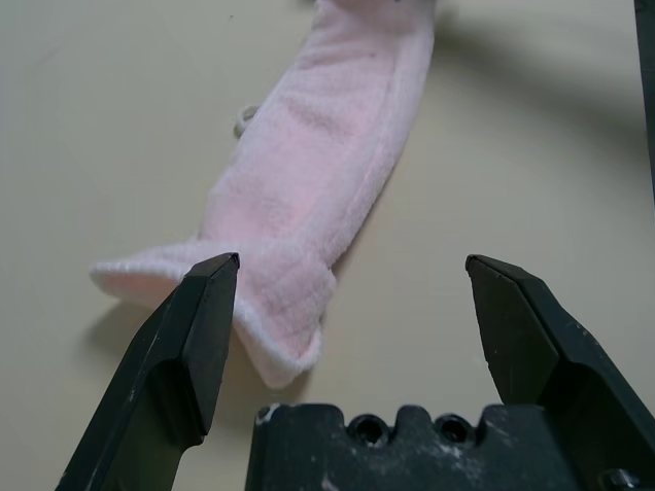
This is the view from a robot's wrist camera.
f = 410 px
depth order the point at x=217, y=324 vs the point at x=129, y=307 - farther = point at x=129, y=307
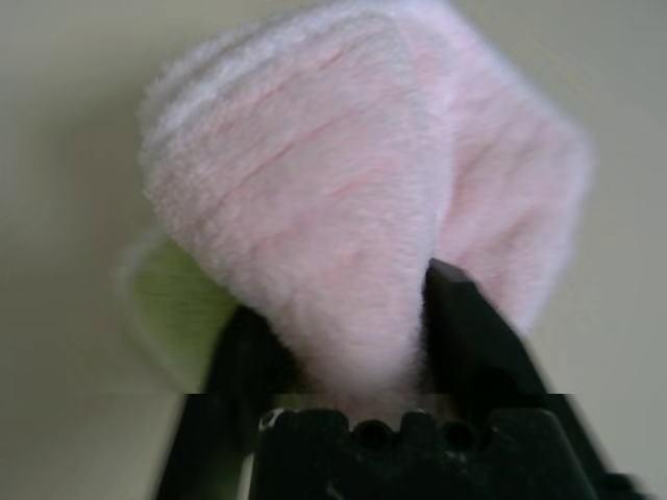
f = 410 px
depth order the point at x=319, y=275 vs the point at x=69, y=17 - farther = point at x=69, y=17
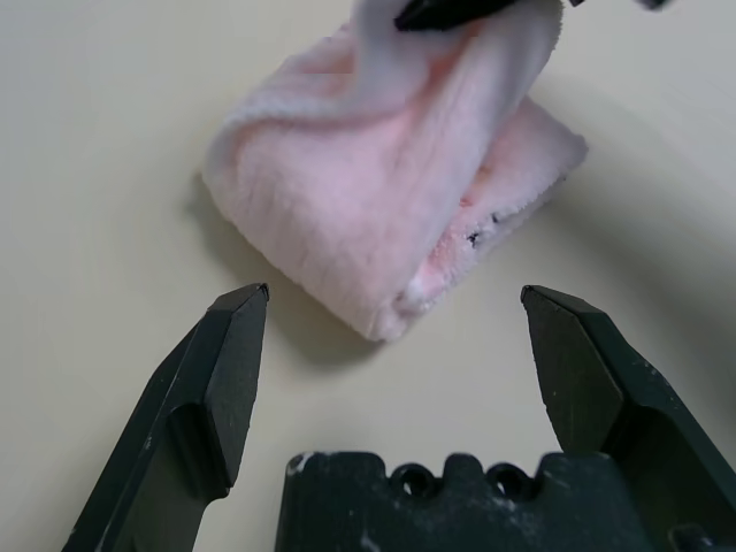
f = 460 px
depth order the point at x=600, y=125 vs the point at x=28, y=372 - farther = point at x=600, y=125
